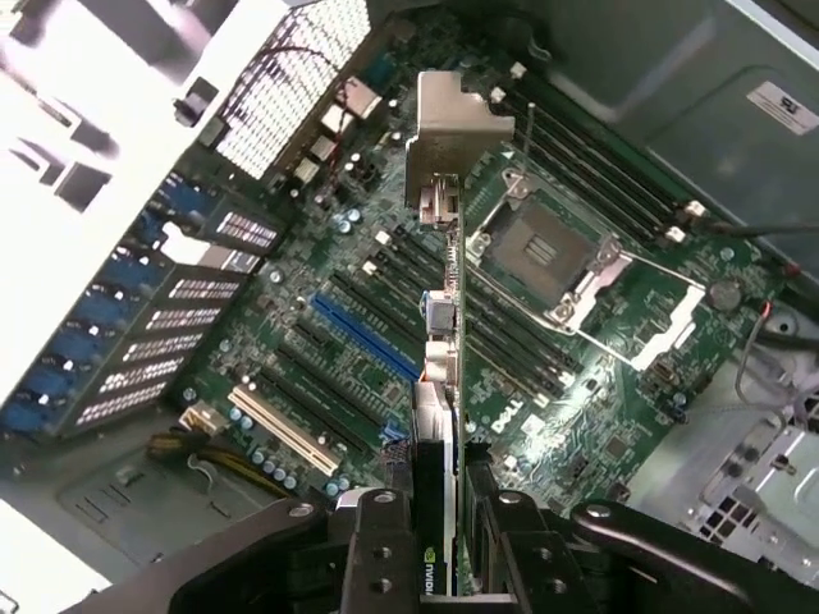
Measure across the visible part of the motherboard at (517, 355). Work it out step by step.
True size ≈ 29.2 cm
Edge pixels: (296, 202), (652, 449)
Size in pixels = sqrt((652 - 296)^2 + (449 - 202)^2) = 433 px
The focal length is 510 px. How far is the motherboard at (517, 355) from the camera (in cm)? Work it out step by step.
Distance from the camera = focal length * true size / size in pixels = 510 * 29.2 / 433 = 34.4 cm
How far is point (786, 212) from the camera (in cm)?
28.4
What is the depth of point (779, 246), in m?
0.320
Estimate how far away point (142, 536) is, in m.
0.234
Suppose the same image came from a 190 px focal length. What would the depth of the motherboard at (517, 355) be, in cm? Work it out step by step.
Distance from the camera = focal length * true size / size in pixels = 190 * 29.2 / 433 = 12.8 cm
